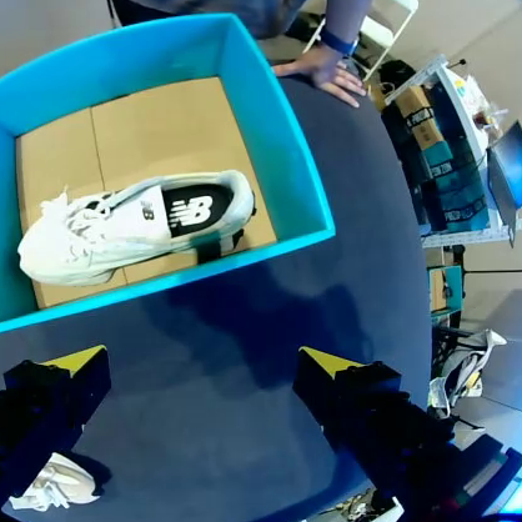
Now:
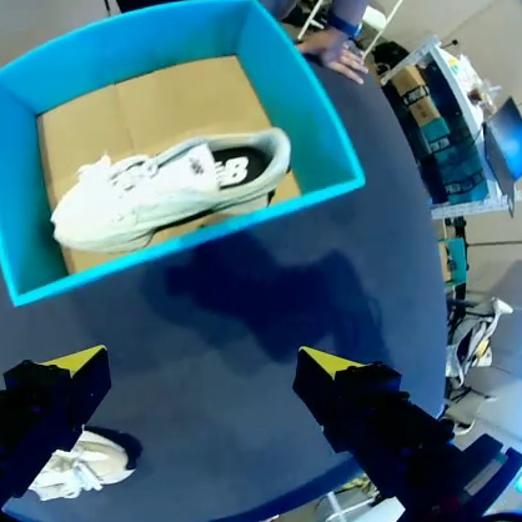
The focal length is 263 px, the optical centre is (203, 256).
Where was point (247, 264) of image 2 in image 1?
[212, 304]
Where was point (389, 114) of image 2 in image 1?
[384, 140]
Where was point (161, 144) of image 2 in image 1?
[131, 176]
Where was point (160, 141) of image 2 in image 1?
[130, 173]
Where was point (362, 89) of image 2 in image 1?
[358, 113]
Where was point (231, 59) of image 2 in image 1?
[214, 80]
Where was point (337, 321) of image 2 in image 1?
hidden
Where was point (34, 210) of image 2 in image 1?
[4, 238]
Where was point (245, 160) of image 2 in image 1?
[209, 199]
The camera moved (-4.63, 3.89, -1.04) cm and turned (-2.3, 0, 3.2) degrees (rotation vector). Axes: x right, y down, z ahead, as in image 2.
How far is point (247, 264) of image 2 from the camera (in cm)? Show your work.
Match in image 1: (212, 304)
Lens distortion: small
Corrected for the turn = (212, 304) rotated by (2.3, 0, -3.2) degrees = (214, 293)
Parallax in x = 214 - 247 = -33 px
Pixels from centre = 214 - 203 = 11 px
Depth = (focal length · move right - pixels from centre · move ahead) / parallax = (263 · (-4.63) - 11 · (-1.04)) / (-33) = (-1217.69 - (-11.44)) / (-33) = -1206.25 / (-33) = 36.6 cm
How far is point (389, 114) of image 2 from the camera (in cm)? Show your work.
Match in image 1: (384, 140)
Lens distortion: too large to triangulate
Depth ≈ 38.9 cm
